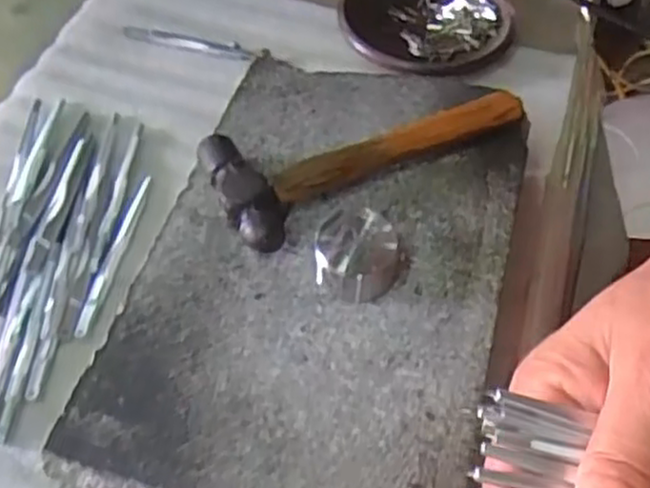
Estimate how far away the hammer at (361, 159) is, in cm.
35.1
